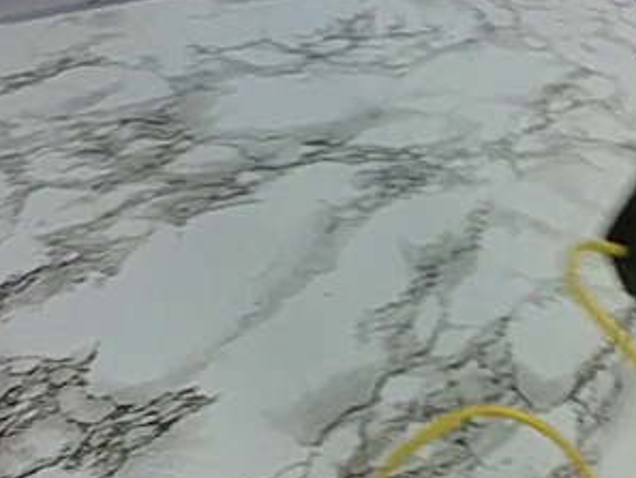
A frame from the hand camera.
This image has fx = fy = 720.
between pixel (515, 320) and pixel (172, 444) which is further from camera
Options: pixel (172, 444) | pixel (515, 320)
pixel (515, 320)
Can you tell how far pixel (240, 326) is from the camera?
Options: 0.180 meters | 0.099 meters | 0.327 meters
0.327 meters
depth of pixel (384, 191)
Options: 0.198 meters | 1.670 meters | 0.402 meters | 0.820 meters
0.402 meters
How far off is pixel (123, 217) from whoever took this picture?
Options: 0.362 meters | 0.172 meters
0.362 meters
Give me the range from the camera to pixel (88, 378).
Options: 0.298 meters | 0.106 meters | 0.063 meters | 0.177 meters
0.298 meters
